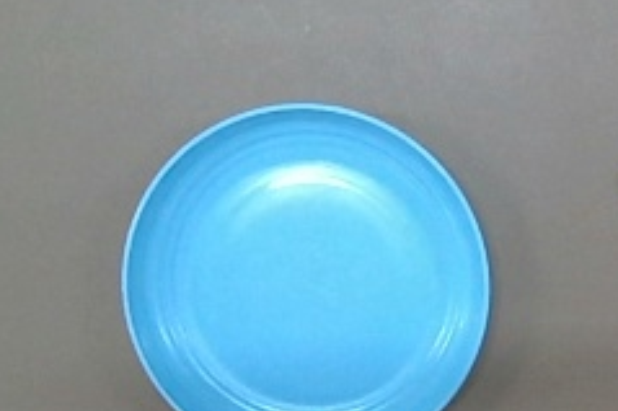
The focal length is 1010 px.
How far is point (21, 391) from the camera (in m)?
0.570
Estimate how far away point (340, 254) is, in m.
0.558
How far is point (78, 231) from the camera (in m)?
0.558
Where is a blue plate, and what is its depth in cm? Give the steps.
Pixel: (303, 285)
Edge pixels: (122, 285), (490, 285)
Span in the image = 490 − 122 = 368 px
Physical span ≈ 19.8 cm
Distance from the camera = focal length × physical span / span in the image = 1010 × 19.8 / 368 = 54.3 cm
